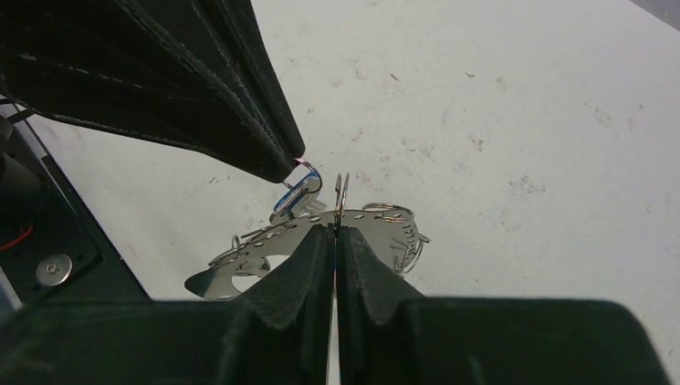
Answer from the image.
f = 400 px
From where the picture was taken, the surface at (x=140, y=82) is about 0.102m away.
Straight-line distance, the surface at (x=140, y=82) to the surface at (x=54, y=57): 0.020m.
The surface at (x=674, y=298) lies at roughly 0.370m from the camera.
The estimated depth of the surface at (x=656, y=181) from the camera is 0.422m.
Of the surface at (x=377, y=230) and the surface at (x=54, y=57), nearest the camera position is the surface at (x=54, y=57).
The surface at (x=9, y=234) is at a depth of 0.360m.
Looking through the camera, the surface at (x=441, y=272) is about 0.372m away.
